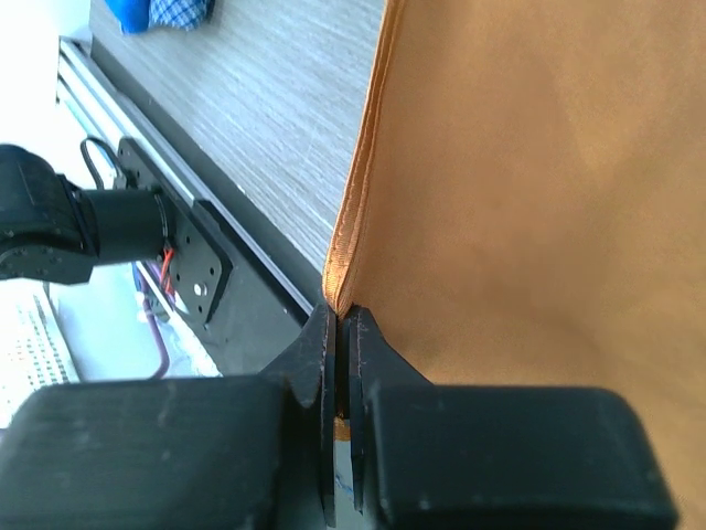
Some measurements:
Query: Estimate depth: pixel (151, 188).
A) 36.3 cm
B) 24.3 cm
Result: A)
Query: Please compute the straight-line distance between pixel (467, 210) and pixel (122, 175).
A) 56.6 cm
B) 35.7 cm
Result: B)
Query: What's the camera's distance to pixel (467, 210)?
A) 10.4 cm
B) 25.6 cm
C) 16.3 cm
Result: C)
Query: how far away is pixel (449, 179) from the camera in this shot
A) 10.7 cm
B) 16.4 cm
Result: B)
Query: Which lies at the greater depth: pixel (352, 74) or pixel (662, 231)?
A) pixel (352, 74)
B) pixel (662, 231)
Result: A)
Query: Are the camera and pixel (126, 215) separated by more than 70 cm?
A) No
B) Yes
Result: A)
